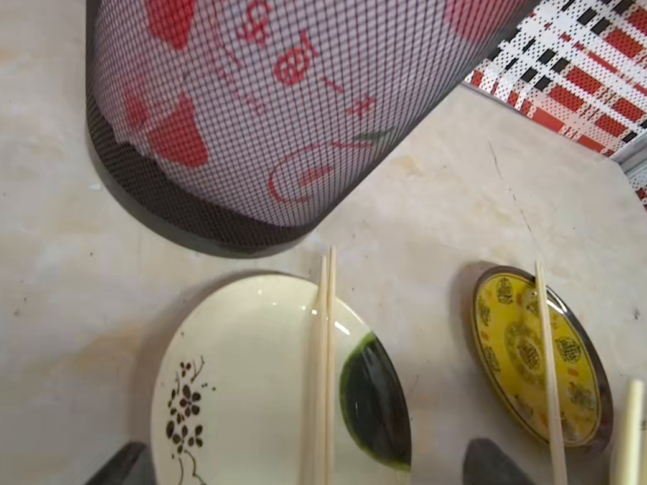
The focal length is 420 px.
From this vantage point, how far off is the black flower at pixel column 191, row 408? Report lengths in centimeters. No need to be exact. Tell me briefly. 21 cm.
In order to align with the black flower at pixel column 191, row 408, should the arm translate left or right? Tell me briefly. Hmm, left.
